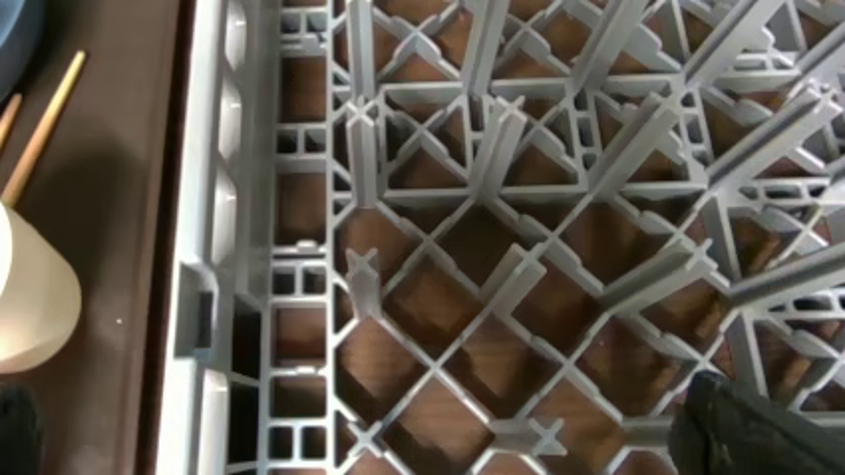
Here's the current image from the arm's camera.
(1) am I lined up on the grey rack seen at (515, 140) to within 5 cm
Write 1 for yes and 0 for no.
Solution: 0
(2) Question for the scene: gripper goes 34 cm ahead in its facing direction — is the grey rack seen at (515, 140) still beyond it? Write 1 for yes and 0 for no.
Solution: 0
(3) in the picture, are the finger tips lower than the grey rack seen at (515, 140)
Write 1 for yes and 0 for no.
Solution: 1
